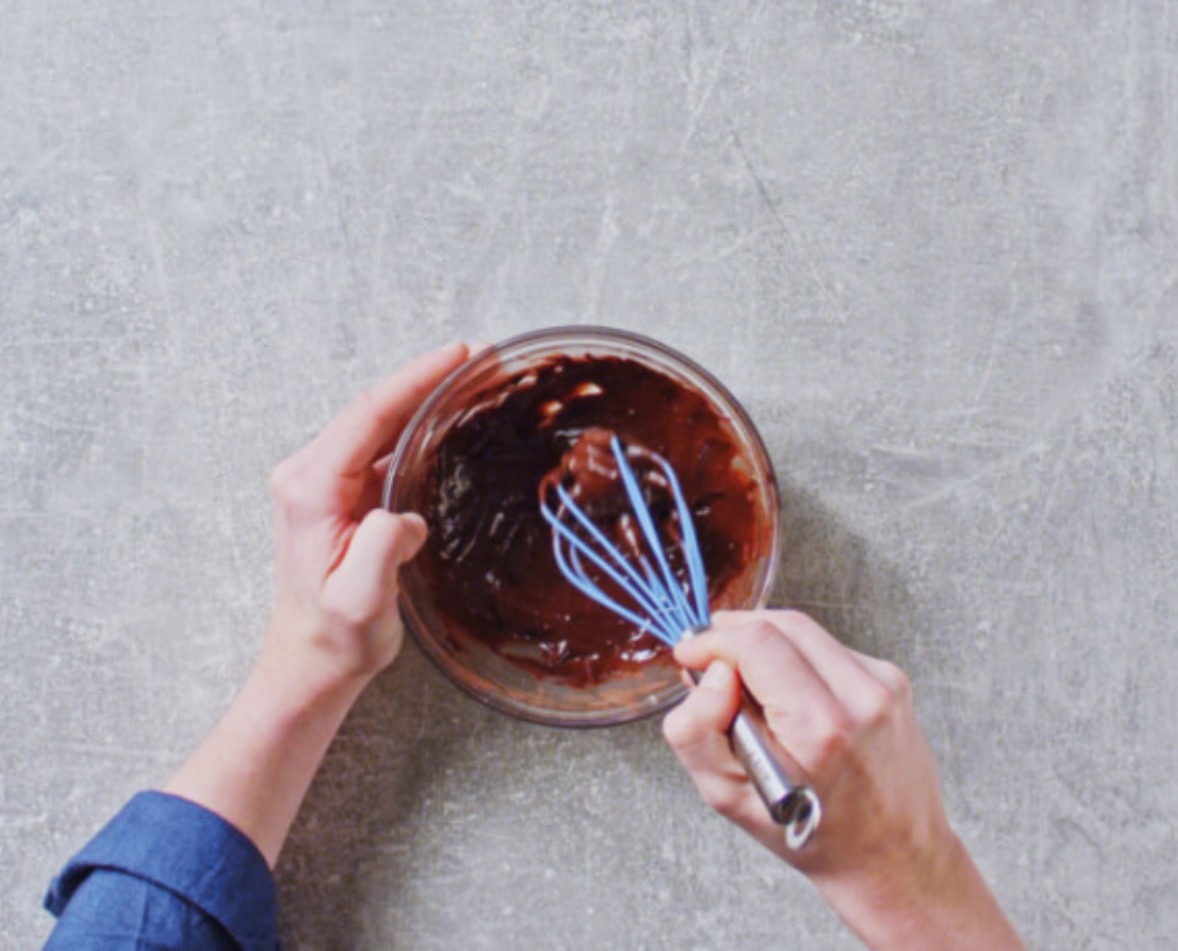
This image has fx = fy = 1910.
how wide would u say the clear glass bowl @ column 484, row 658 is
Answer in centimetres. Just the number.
17.4

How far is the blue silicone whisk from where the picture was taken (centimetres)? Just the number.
82.6

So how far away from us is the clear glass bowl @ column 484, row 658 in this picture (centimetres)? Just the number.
85.3

